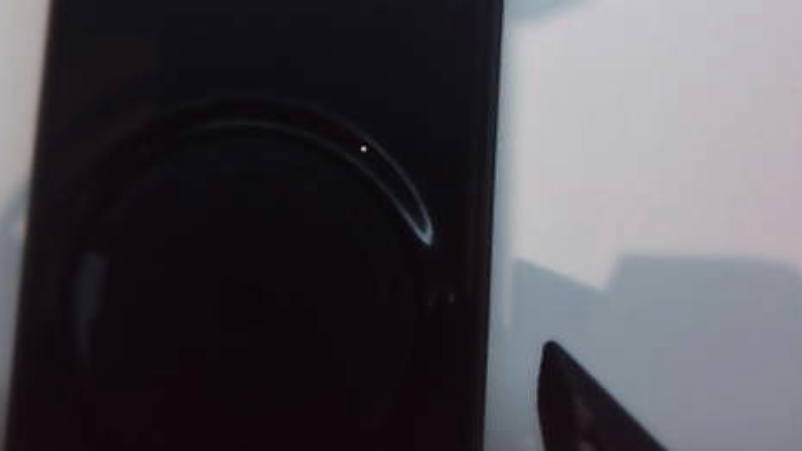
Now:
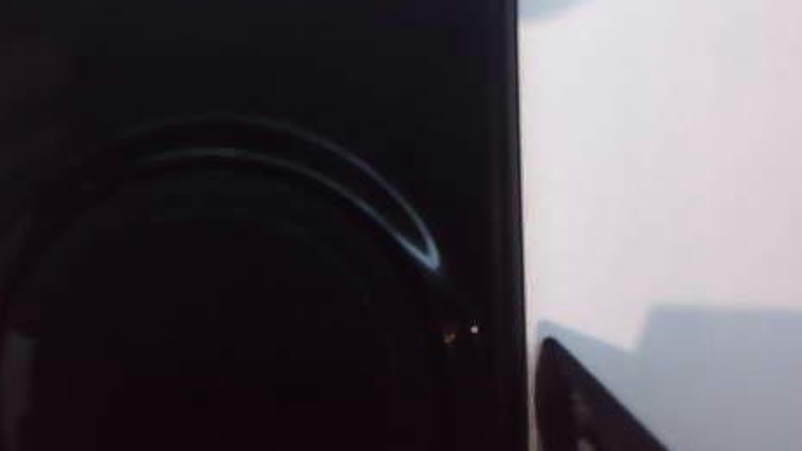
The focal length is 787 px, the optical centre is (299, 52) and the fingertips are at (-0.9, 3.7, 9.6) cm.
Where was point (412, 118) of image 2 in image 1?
[416, 105]
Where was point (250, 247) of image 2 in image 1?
[283, 206]
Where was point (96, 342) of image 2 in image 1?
[157, 278]
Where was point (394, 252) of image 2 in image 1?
[391, 212]
